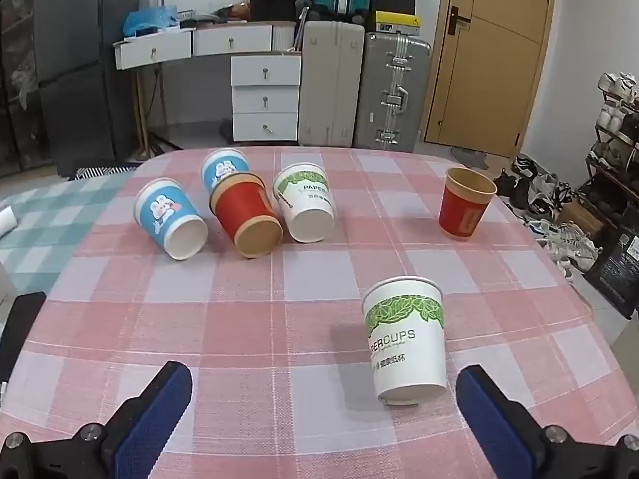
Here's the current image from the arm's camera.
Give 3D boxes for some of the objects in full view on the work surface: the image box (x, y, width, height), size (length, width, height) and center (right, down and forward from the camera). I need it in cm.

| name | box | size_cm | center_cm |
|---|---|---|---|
| white green paper cup | [363, 276, 85, 129] | [7.7, 5.8, 7.5] | [6.2, 8.4, 22.7] |

